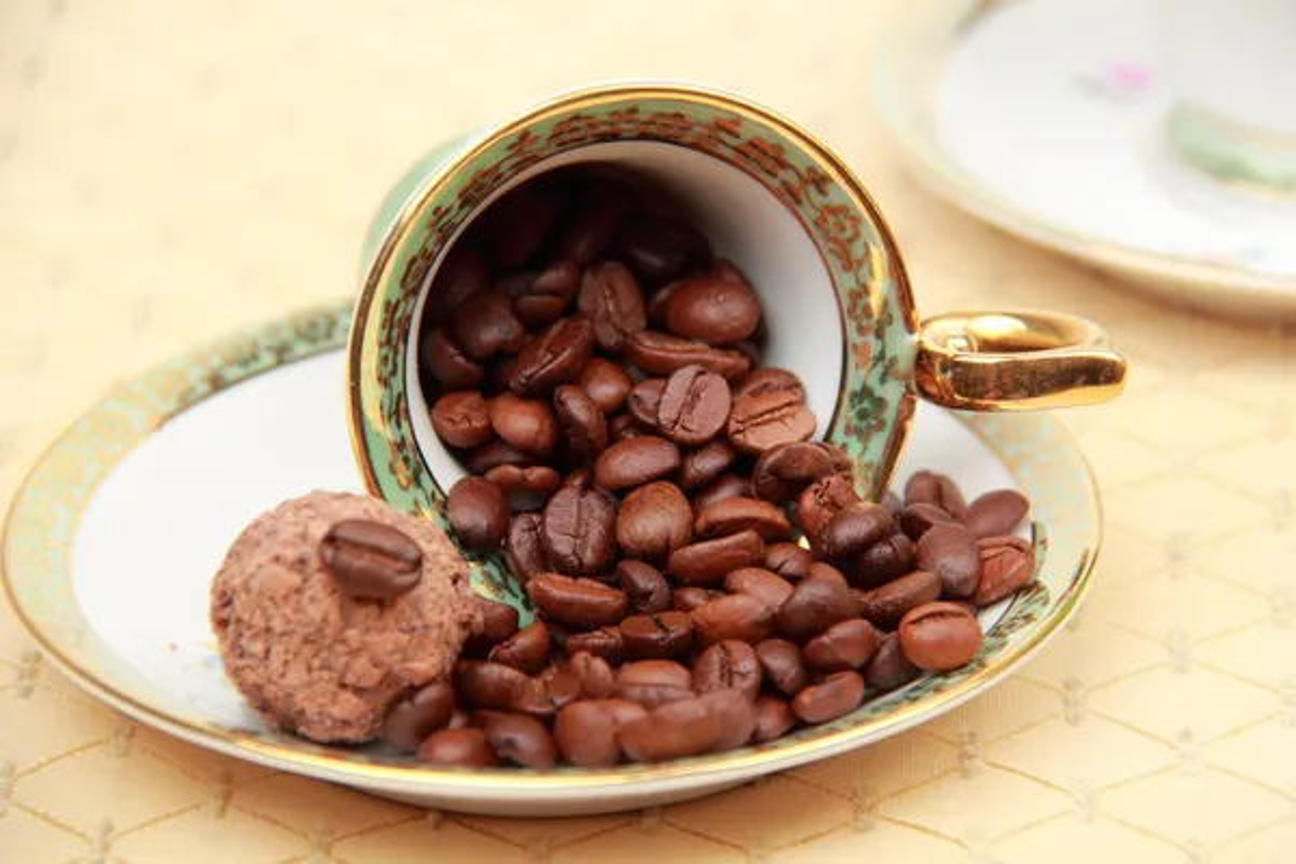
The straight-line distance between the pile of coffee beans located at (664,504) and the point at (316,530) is 38 millimeters.
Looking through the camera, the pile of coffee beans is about 253 millimeters away.
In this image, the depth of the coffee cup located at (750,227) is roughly 275 millimeters.
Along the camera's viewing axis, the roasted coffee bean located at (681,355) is 264 millimeters out.
